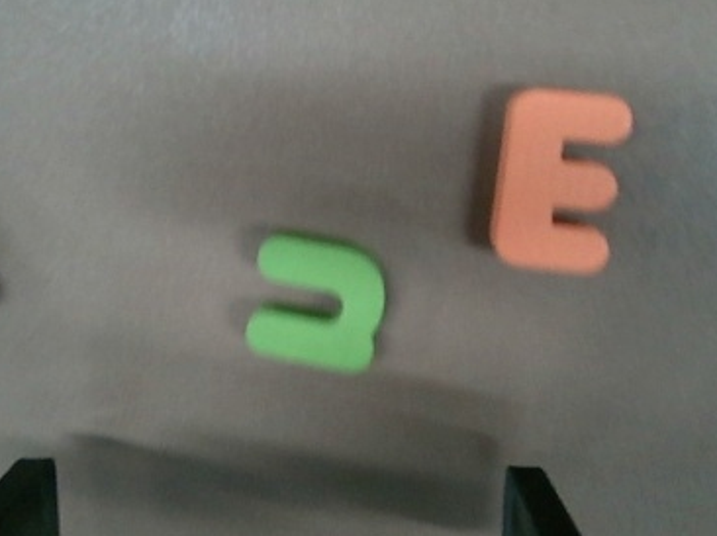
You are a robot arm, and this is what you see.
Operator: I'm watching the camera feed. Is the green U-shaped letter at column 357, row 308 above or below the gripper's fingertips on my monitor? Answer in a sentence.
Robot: In the image, the green U-shaped letter at column 357, row 308 is above the gripper's fingertips.
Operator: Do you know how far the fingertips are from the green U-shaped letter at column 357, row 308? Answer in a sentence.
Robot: Measured from the fingertips, the green U-shaped letter at column 357, row 308 is 54 millimetres away.
